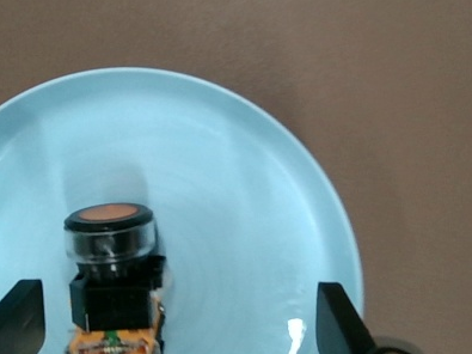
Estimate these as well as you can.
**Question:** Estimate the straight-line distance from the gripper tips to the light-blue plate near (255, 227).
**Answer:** 2.0 in

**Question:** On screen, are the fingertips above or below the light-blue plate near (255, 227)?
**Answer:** below

